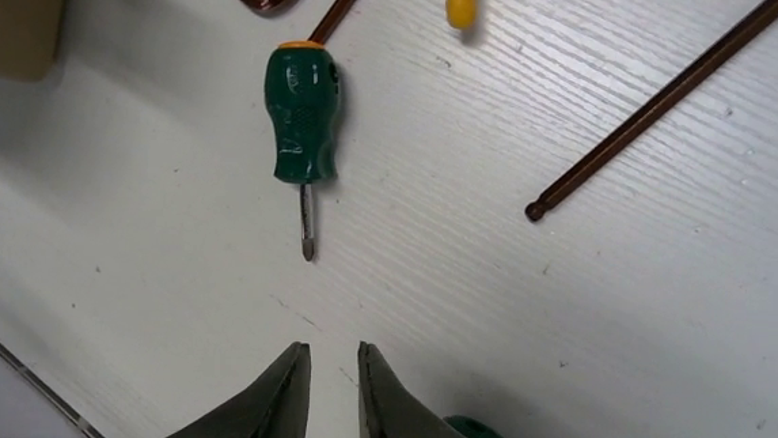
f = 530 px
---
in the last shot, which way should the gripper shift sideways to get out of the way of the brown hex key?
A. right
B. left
B

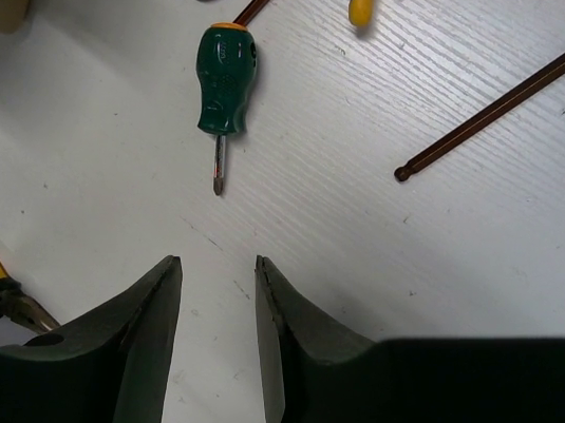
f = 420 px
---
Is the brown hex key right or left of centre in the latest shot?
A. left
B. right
B

